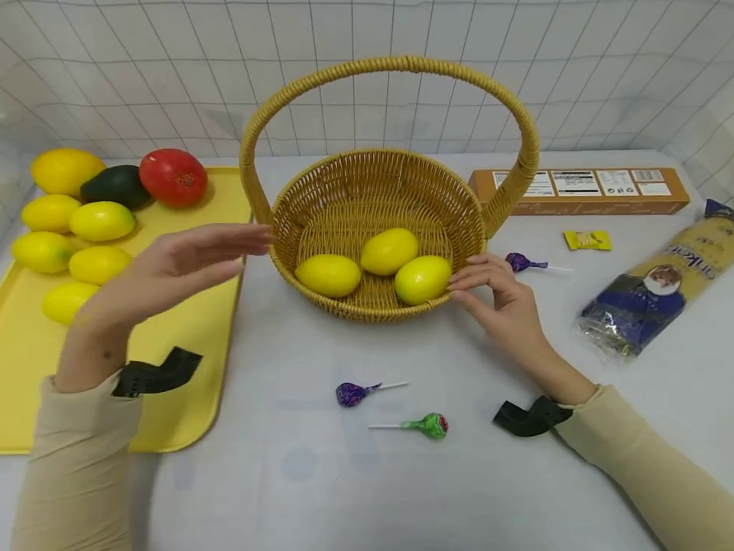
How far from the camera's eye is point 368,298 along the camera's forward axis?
444 millimetres

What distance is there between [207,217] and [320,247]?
0.181m

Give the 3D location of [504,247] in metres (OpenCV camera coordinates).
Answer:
(0.183, -0.042, 0.488)

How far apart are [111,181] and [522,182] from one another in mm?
519

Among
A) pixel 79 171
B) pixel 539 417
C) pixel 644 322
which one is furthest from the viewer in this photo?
pixel 79 171

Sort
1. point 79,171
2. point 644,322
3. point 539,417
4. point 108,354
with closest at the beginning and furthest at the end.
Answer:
point 108,354 < point 539,417 < point 644,322 < point 79,171

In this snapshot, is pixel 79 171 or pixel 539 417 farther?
pixel 79 171

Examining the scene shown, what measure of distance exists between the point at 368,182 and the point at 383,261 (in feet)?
0.473

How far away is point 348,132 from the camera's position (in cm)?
55.0

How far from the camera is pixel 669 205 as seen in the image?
0.500m

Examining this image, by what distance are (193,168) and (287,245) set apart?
174mm

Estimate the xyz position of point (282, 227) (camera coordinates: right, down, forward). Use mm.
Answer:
(-105, -67, 455)

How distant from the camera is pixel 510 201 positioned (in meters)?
0.350

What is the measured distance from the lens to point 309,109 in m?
0.511

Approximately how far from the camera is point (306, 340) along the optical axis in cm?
43.2

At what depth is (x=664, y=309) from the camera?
0.416 metres

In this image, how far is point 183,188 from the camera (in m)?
0.486

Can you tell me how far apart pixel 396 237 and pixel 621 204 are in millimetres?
323

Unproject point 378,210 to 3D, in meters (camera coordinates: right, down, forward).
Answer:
(0.016, -0.101, 0.517)

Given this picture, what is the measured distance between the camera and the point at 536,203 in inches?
19.84

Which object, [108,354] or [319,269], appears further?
[319,269]

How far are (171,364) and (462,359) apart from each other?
296 millimetres
